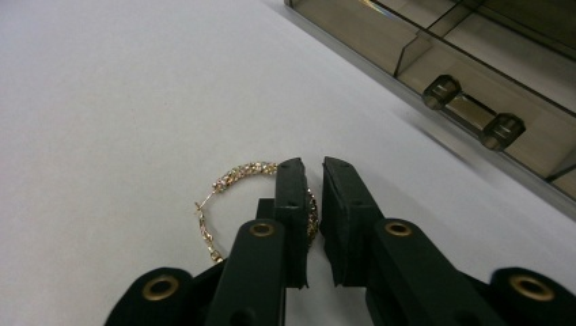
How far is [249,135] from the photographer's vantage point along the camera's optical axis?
128 mm

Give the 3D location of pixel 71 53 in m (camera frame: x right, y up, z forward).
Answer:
(-0.120, 0.061, 0.163)

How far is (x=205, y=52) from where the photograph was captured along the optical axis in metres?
0.155

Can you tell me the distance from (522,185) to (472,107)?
0.115 feet

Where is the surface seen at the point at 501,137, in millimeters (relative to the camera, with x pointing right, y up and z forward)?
(73, 8, 100)

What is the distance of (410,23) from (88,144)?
0.144 m

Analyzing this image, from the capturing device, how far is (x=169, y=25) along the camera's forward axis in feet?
0.549

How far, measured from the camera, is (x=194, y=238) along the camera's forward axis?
0.109m

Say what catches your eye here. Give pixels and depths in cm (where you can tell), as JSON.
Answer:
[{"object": "gold sparkly hoop", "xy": [230, 175]}, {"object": "drawer box", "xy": [469, 109], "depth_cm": 10.7}]

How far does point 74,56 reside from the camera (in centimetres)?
16.2

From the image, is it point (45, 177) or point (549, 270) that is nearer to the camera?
point (549, 270)

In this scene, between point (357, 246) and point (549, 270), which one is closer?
point (357, 246)

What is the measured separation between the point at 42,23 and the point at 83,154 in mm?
110

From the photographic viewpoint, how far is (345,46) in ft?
0.487

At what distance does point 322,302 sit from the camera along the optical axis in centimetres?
9.6

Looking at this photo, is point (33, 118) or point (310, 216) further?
point (33, 118)

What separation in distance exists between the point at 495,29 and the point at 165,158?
16.9cm

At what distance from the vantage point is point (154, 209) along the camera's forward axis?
116mm
